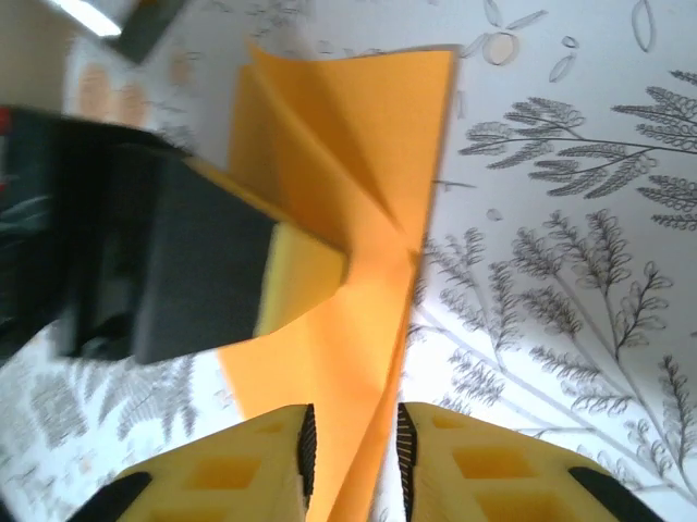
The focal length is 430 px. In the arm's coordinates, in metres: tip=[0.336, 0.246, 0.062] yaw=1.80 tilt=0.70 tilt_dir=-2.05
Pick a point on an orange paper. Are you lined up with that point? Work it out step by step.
Orange paper: pixel (338, 138)
Where the gripper would land if lowered vertically: (441, 368)
Gap right in the image ≈ -0.038 m
Gap up in the image ≈ 0.080 m
Image right, in the arm's axes = (cos(yaw), sin(yaw)) = (cos(1.80), sin(1.80)) = (-0.227, 0.974)
Image up, in the arm's axes = (-sin(yaw), cos(yaw)) = (-0.974, -0.227)
Move = gap right · image right + gap up · image up = -0.038 · (-0.227, 0.974) + 0.080 · (-0.974, -0.227) = (-0.069, -0.055) m
Target = tip + move = (0.336, 0.246) + (-0.069, -0.055) = (0.267, 0.191) m
Length of the move = √((-0.069)² + (-0.055)²) = 0.088 m
Lined up (within 0.02 m)? 0.088 ≥ 0.02, so no
